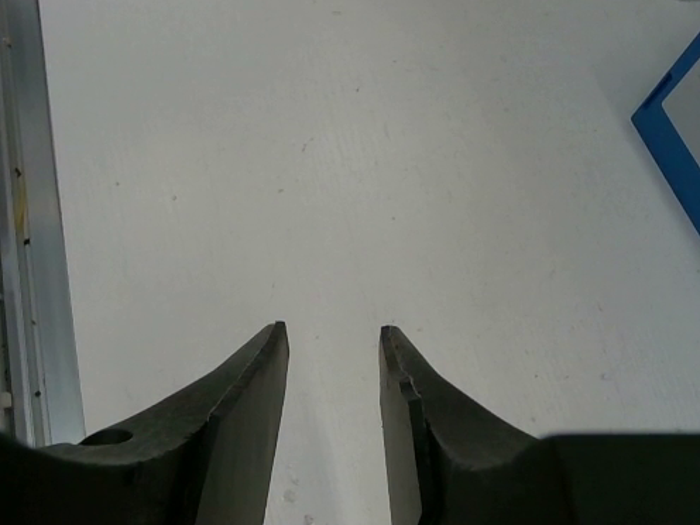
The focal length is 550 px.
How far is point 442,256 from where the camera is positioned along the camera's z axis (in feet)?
1.08

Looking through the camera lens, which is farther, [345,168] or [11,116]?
[11,116]

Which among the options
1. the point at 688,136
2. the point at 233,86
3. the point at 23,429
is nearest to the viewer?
the point at 23,429

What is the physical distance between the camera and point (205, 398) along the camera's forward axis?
0.09m

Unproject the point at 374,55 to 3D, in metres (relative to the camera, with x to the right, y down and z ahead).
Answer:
(0.017, -0.141, 0.381)

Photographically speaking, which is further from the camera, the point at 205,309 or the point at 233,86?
the point at 233,86

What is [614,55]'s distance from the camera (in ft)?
1.25

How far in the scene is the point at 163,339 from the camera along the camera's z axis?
1.024 feet

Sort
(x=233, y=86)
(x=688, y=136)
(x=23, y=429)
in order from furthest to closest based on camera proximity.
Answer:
(x=233, y=86) > (x=688, y=136) > (x=23, y=429)

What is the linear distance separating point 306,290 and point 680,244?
0.23m

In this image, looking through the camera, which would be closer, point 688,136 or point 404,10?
point 688,136

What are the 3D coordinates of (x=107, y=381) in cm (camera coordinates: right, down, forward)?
(-13.4, 6.6, 30.3)

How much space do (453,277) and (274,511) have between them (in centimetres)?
16.2

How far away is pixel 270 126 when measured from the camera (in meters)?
0.36

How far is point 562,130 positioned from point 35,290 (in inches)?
13.53

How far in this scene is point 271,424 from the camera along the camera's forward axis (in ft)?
0.41

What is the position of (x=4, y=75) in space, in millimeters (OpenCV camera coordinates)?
(-240, -130, 386)

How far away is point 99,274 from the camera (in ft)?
1.07

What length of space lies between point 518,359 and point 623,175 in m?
0.14

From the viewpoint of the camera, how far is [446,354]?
12.18 inches

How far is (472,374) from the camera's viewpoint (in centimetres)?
30.5

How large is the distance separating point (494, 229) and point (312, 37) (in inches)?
7.24

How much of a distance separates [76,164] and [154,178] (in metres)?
0.05
